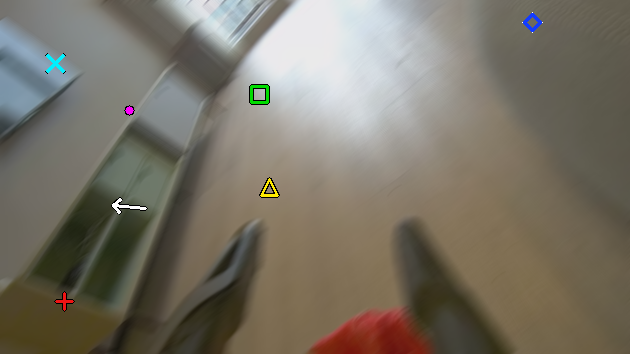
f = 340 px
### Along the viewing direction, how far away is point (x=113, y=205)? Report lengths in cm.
151cm.

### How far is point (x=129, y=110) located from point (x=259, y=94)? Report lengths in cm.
99cm.

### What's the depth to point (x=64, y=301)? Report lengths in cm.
113cm.

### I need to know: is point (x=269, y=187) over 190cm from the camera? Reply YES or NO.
NO.

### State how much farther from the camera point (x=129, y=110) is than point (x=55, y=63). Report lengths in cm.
33cm.

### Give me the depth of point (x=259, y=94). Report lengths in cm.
222cm.

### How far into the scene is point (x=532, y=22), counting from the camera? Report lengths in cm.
28cm.

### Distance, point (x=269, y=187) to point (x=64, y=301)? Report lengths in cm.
78cm.

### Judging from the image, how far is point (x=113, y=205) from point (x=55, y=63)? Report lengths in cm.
126cm.

